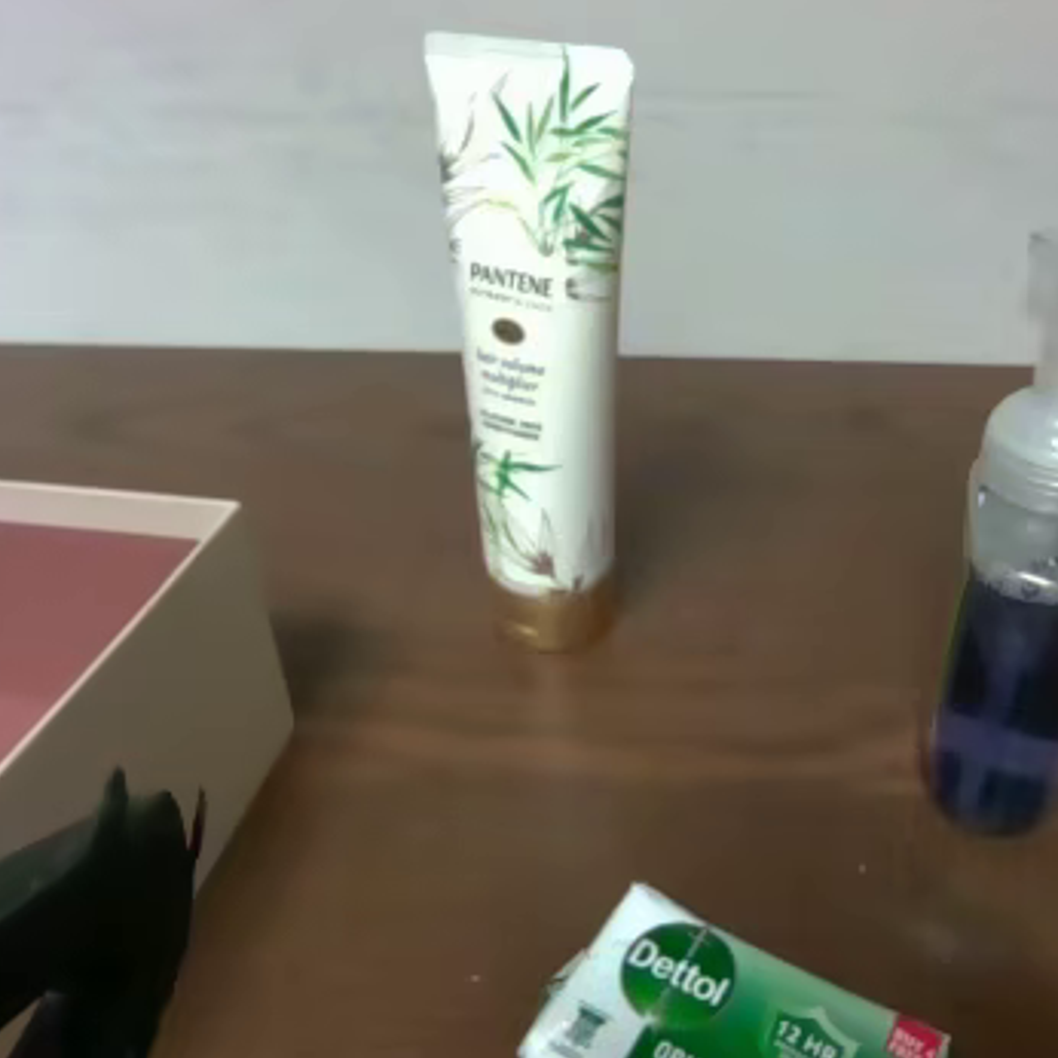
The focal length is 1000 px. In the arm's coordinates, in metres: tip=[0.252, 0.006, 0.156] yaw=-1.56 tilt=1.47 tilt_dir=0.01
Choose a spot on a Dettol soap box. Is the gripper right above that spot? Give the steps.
Dettol soap box: pixel (732, 1004)
Spot straight below the gripper: below the picture
Gap right in the picture ~ 0.009 m
Gap up in the picture ~ 0.074 m
Picture right, in the arm's axes = (cos(yaw), sin(yaw)) = (cos(-1.56), sin(-1.56)) = (0.011, -1.000)
Picture up, in the arm's axes = (-sin(yaw), cos(yaw)) = (1.000, 0.011)
Move = gap right * picture right + gap up * picture up = 0.009 * (0.011, -1.000) + 0.074 * (1.000, 0.011) = (0.074, -0.008) m
Target = tip + move = (0.252, 0.006) + (0.074, -0.008) = (0.326, -0.002) m
Length of the move = sqrt(0.074**2 + (-0.008)**2) = 0.074 m
Lined up (within 0.02 m)? 0.074 >= 0.02, so no
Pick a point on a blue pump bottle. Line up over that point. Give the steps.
Blue pump bottle: pixel (1038, 567)
Spot straight below the gripper: below the picture
Gap right in the picture ~ 0.092 m
Gap up in the picture ~ 0.152 m
Picture right, in the arm's axes = (cos(yaw), sin(yaw)) = (cos(-1.56), sin(-1.56)) = (0.011, -1.000)
Picture up, in the arm's axes = (-sin(yaw), cos(yaw)) = (1.000, 0.011)
Move = gap right * picture right + gap up * picture up = 0.092 * (0.011, -1.000) + 0.152 * (1.000, 0.011) = (0.153, -0.090) m
Target = tip + move = (0.252, 0.006) + (0.153, -0.090) = (0.405, -0.084) m
Length of the move = sqrt(0.153**2 + (-0.090)**2) = 0.178 m
Lined up already (within 0.02 m)? 0.178 >= 0.02, so no
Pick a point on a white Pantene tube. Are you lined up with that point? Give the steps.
White Pantene tube: pixel (533, 334)
Spot straight below the gripper: below the picture
Gap right in the picture ~ -0.047 m
Gap up in the picture ~ 0.238 m
Picture right, in the arm's axes = (cos(yaw), sin(yaw)) = (cos(-1.56), sin(-1.56)) = (0.011, -1.000)
Picture up, in the arm's axes = (-sin(yaw), cos(yaw)) = (1.000, 0.011)
Move = gap right * picture right + gap up * picture up = -0.047 * (0.011, -1.000) + 0.238 * (1.000, 0.011) = (0.237, 0.050) m
Target = tip + move = (0.252, 0.006) + (0.237, 0.050) = (0.489, 0.056) m
Length of the move = sqrt(0.237**2 + 0.050**2) = 0.242 m
Lined up (within 0.02 m)? 0.242 >= 0.02, so no
